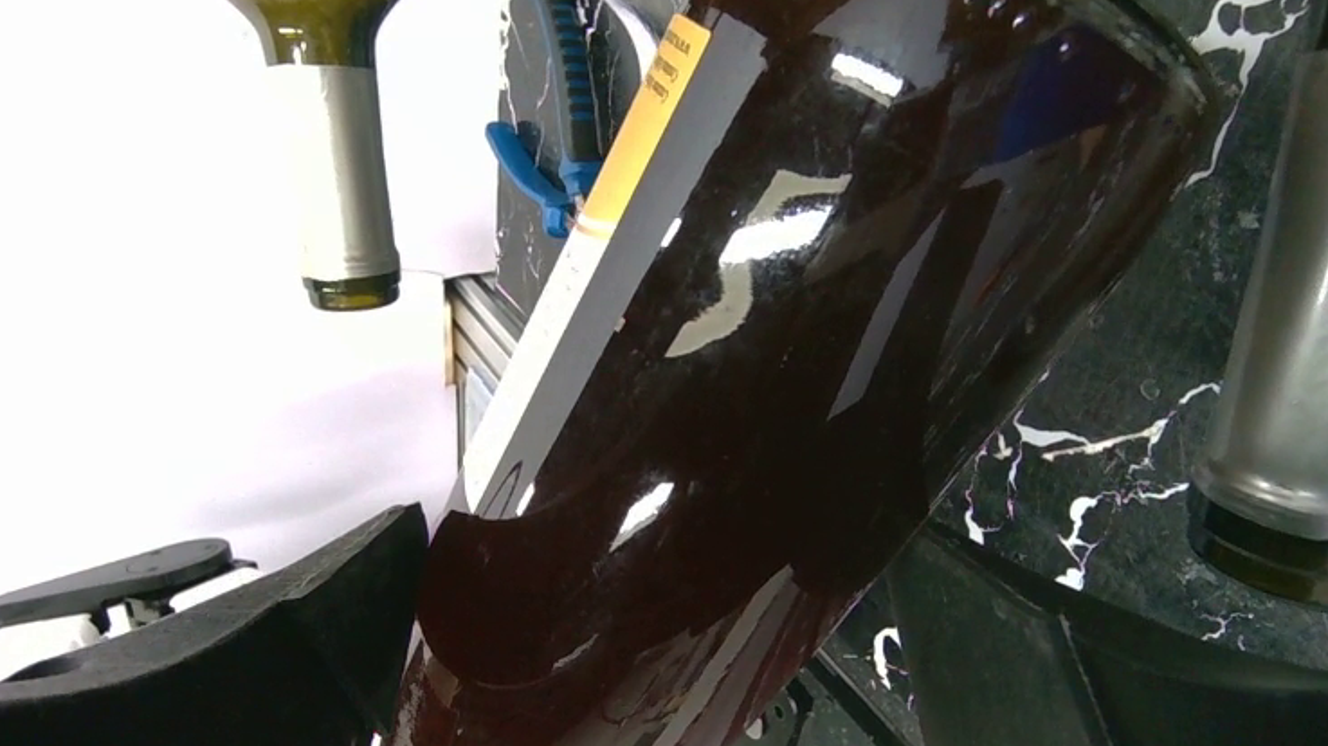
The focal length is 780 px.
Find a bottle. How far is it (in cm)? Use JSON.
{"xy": [903, 150], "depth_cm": 8.5}
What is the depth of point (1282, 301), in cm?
9.8
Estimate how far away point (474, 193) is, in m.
0.547
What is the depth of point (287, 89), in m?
0.215
